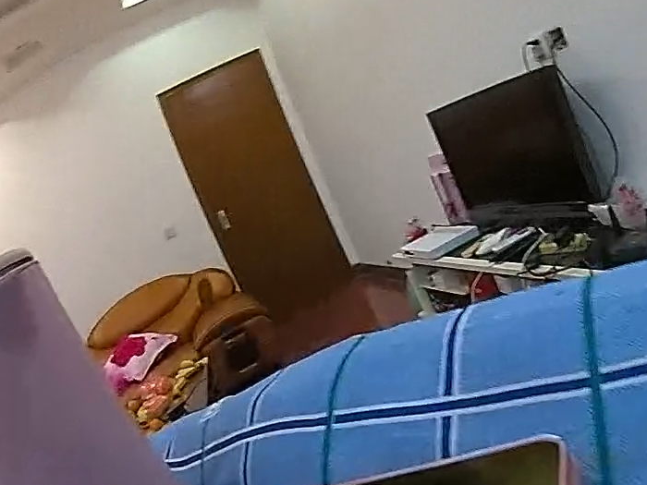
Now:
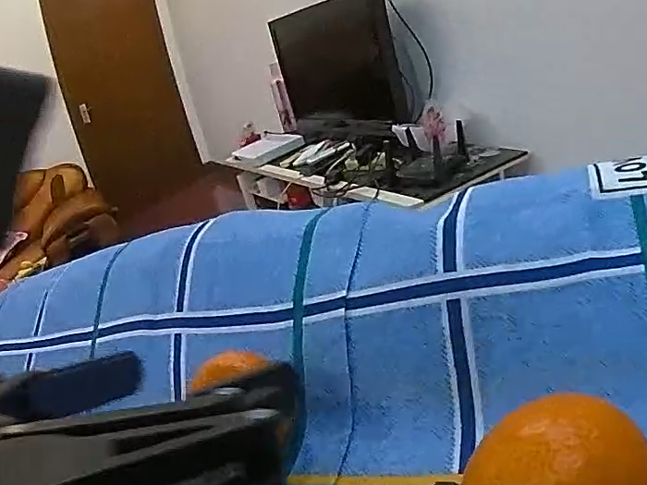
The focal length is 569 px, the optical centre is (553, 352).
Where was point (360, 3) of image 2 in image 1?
[533, 85]
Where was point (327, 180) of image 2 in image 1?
[527, 265]
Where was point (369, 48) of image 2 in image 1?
[548, 129]
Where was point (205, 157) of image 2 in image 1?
[354, 259]
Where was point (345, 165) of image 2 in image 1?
[541, 249]
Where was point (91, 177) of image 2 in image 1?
[238, 281]
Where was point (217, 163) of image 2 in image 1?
[368, 263]
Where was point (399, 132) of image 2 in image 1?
[598, 211]
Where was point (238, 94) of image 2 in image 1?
[388, 193]
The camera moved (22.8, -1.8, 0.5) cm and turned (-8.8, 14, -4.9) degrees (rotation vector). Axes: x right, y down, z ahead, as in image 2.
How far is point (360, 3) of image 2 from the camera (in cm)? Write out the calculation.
In image 1: (533, 85)
Lens distortion: too large to triangulate
Estimated depth ~ 136.4 cm
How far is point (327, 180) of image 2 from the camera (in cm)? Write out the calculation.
In image 1: (527, 265)
Lens distortion: too large to triangulate
Estimated depth ~ 153.6 cm
